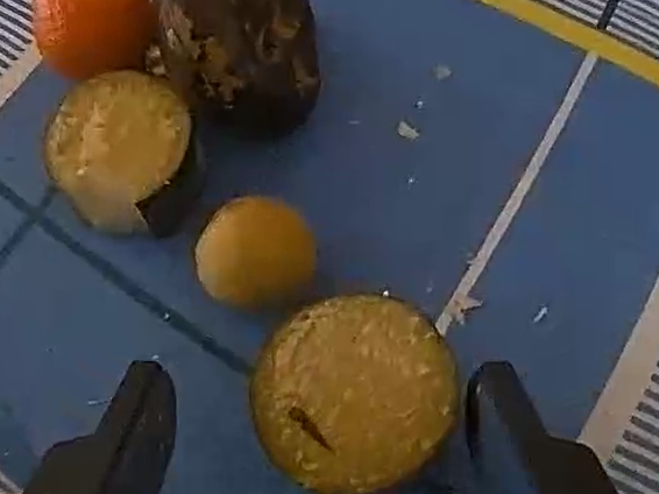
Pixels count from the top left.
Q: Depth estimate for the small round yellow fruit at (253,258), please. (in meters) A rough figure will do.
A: Approximately 0.14 meters.
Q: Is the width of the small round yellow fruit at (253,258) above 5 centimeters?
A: No.
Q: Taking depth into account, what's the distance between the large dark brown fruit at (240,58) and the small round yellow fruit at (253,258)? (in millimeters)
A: Approximately 39 millimeters.
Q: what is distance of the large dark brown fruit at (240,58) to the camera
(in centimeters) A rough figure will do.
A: Depth: 14 centimeters.
